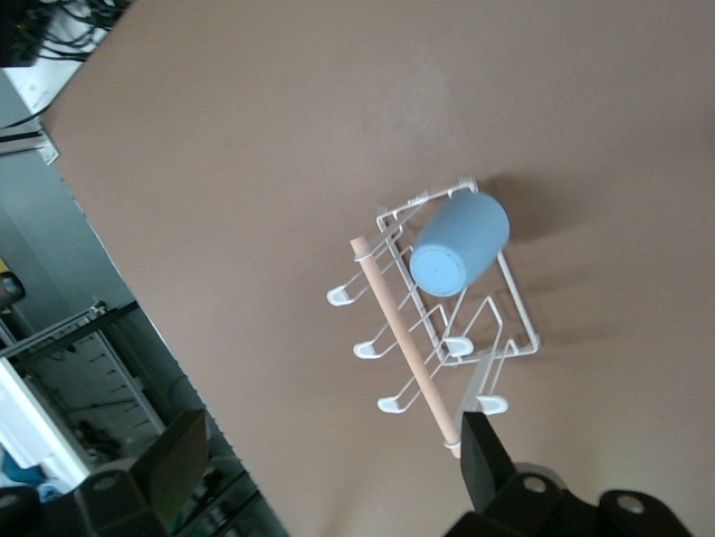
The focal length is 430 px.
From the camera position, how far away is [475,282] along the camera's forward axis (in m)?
0.547

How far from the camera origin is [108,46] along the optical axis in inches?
25.75

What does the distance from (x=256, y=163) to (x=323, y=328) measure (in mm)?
274

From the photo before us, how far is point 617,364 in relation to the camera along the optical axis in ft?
1.678

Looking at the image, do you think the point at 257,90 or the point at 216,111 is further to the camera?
the point at 216,111

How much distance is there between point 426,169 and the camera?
0.516 meters

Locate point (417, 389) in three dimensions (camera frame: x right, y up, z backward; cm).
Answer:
(8.7, -18.0, -67.1)

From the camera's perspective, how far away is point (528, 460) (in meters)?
0.629

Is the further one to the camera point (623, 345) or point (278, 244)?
point (278, 244)

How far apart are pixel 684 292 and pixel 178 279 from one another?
2.545 feet

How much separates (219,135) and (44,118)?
422mm

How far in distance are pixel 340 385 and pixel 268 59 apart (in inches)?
20.04

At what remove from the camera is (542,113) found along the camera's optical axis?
43.7 centimetres

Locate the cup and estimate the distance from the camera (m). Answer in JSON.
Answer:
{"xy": [459, 244], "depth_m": 0.370}

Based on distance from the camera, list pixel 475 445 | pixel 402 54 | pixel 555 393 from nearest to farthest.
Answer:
pixel 475 445 < pixel 402 54 < pixel 555 393

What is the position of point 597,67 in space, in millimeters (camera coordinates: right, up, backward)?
(221, 192, -402)

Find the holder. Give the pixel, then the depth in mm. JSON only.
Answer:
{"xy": [393, 324], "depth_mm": 405}

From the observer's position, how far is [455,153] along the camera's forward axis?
0.493 meters

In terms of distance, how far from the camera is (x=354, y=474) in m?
0.828
